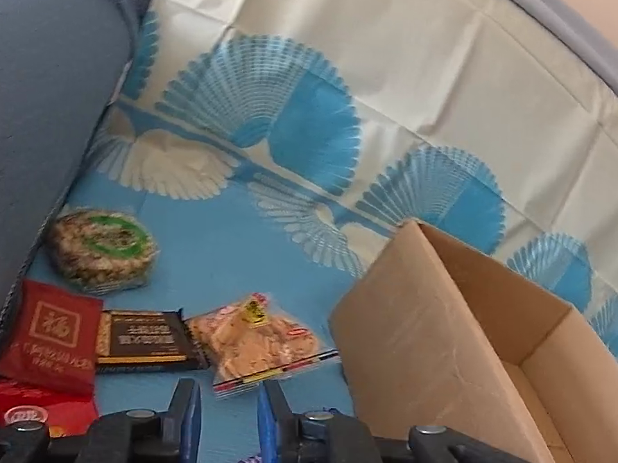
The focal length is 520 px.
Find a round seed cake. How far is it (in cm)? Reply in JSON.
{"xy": [100, 247], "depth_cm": 37.5}
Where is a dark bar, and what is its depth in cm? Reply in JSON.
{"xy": [148, 341], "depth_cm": 33.1}
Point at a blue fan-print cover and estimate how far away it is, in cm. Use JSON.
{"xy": [317, 33], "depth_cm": 59.2}
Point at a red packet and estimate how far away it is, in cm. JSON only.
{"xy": [54, 334], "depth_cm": 28.7}
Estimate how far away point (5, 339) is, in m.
0.268
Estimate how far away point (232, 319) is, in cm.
36.5
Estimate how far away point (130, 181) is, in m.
0.529
